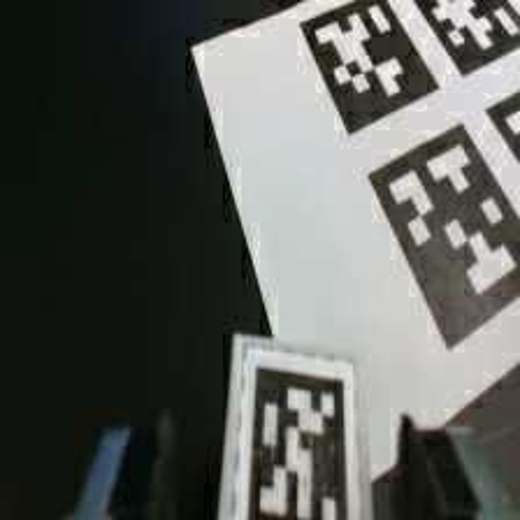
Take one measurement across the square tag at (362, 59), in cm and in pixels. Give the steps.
True span ≈ 4.4 cm
Edges: (327, 78), (408, 37)
Apparent span = √((408 - 327)² + (78 - 37)²) = 91 px
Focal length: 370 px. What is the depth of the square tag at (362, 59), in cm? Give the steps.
Distance = focal length · true span / apparent span = 370 · 4.4 / 91 = 17.9 cm
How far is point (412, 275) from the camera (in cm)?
13.0
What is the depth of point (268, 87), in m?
0.16
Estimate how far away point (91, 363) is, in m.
0.12
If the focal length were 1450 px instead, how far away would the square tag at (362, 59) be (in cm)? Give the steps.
Distance = focal length · true span / apparent span = 1450 · 4.4 / 91 = 70.1 cm
